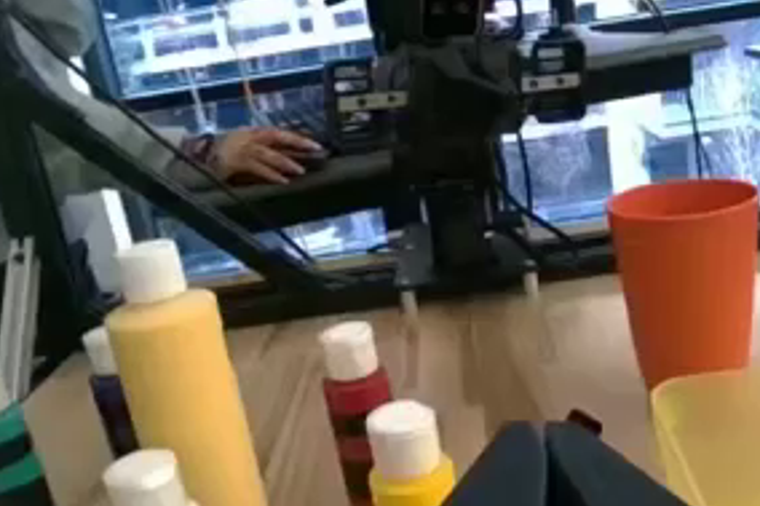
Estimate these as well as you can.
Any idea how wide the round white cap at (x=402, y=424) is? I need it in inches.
About 1.0 in.
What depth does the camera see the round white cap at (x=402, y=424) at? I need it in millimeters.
About 329 mm.
